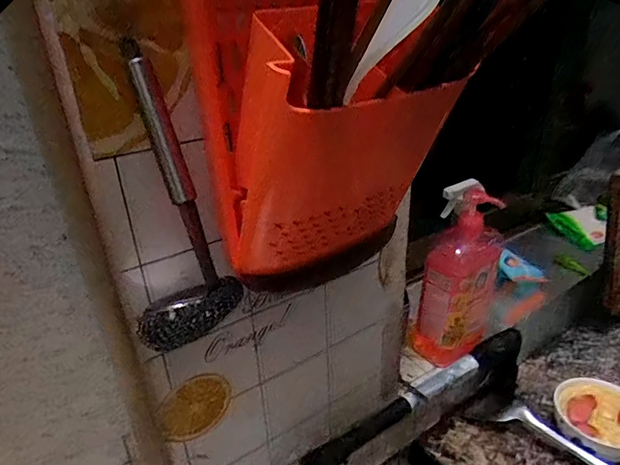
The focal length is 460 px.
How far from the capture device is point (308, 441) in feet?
1.872

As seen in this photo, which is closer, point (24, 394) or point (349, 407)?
point (24, 394)

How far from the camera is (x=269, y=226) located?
33.8 cm

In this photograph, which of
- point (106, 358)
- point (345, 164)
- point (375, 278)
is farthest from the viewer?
point (375, 278)

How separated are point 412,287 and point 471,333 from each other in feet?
0.638

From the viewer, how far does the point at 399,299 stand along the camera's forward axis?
0.589 metres

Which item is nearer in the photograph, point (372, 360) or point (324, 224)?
point (324, 224)

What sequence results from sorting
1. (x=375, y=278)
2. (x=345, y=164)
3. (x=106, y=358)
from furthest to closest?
1. (x=375, y=278)
2. (x=106, y=358)
3. (x=345, y=164)

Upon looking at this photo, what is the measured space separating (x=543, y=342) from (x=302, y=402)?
611 millimetres

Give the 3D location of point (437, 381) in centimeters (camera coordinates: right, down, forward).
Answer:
(19.2, 22.5, 68.5)

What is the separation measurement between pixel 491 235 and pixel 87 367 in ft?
1.841

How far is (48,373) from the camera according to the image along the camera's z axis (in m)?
0.354

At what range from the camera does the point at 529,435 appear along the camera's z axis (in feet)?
2.394

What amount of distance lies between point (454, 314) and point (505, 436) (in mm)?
245

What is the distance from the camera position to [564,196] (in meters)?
1.178

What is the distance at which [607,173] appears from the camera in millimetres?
1099

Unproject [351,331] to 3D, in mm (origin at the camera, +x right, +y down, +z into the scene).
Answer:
(50, 120, 552)

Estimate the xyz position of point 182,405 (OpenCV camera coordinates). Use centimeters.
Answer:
(-12.3, 16.8, 44.3)

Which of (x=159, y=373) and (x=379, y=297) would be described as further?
(x=379, y=297)

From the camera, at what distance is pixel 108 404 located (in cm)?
39.3

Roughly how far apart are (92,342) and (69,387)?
4.3cm

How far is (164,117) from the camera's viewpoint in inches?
12.15

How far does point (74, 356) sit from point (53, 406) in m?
0.046
